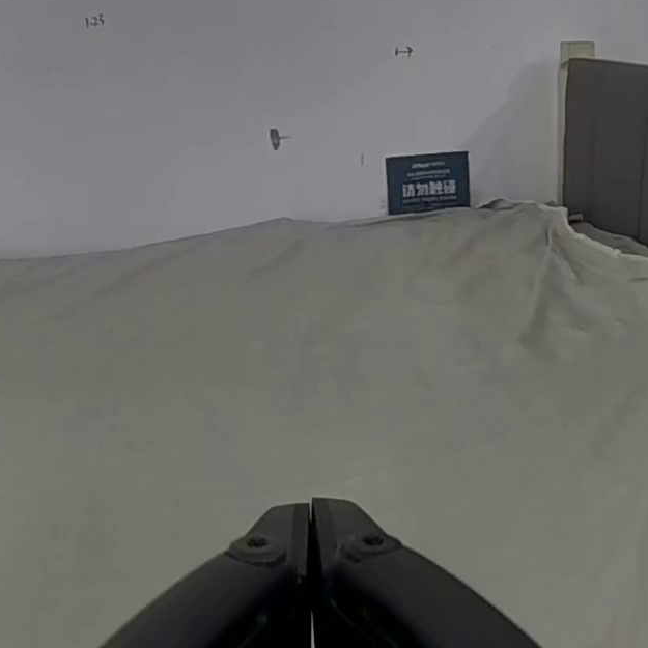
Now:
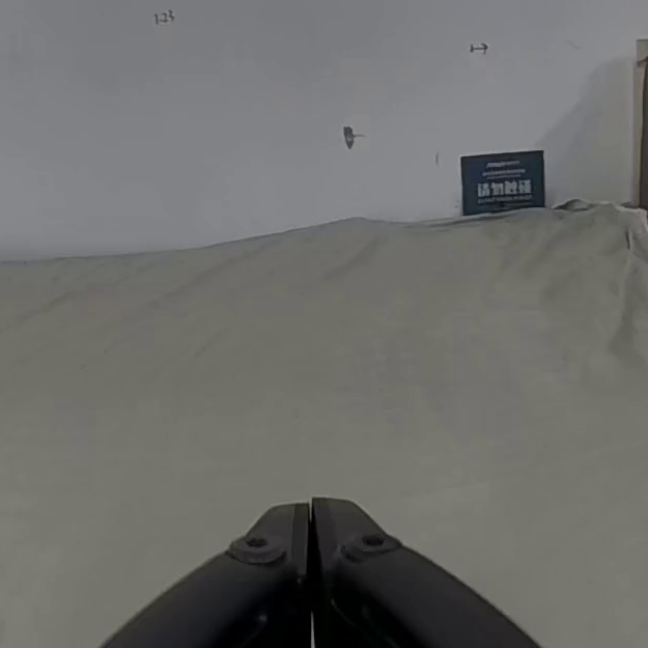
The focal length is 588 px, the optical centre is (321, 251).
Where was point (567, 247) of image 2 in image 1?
[487, 244]
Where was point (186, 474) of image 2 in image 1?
[102, 465]
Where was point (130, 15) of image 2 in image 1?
[61, 18]
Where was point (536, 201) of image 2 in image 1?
[461, 201]
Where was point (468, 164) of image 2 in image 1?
[392, 165]
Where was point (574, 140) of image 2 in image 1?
[498, 141]
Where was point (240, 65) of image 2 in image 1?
[168, 68]
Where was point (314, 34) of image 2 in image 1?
[241, 38]
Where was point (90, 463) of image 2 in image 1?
[12, 457]
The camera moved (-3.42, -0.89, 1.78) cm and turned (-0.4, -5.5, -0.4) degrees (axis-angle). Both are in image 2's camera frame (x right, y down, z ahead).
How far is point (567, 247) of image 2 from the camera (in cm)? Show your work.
In image 1: (487, 244)
Lens distortion: too large to triangulate
Depth by eye ≈ 90.3 cm
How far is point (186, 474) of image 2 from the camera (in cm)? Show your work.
In image 1: (102, 465)
Lens distortion: too large to triangulate
Depth by eye ≈ 52.4 cm
